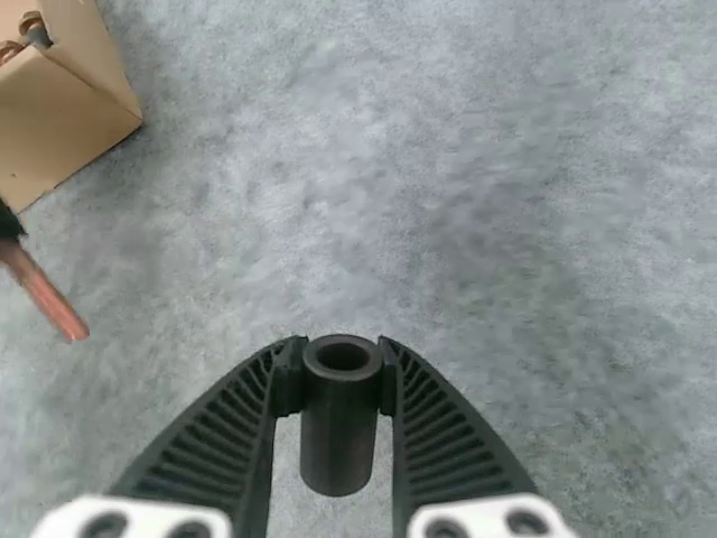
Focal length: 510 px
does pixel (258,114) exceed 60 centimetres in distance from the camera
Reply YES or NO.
NO
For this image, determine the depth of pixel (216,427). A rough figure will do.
10 centimetres
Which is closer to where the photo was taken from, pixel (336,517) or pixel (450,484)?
pixel (450,484)
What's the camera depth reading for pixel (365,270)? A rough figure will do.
22 centimetres
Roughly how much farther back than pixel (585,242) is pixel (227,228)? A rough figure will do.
5 centimetres
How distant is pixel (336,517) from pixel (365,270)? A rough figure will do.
10 centimetres
